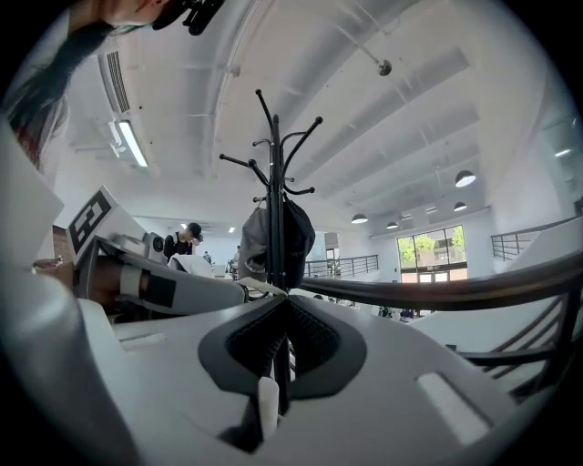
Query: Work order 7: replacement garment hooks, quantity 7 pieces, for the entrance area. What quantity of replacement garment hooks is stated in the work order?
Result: 7 pieces
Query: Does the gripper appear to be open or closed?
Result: Closed or nearly closed
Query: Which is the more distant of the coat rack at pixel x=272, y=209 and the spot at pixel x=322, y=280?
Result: the spot at pixel x=322, y=280
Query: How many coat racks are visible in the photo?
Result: One
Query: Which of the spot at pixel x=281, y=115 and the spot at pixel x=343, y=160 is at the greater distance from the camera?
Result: the spot at pixel x=343, y=160
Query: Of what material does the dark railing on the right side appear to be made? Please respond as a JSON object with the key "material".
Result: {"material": "metal"}
